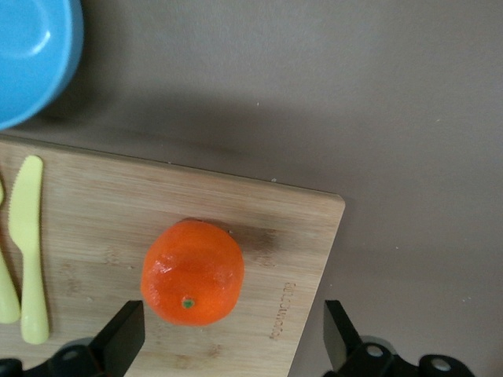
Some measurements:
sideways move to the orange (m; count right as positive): -0.03
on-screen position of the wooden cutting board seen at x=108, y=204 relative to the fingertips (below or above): above
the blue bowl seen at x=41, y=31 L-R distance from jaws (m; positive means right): -0.12
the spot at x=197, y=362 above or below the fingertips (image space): below
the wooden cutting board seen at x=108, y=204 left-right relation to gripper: left
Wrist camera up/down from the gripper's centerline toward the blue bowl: up
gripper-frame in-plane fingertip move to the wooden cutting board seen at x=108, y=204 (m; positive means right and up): -0.10, 0.05
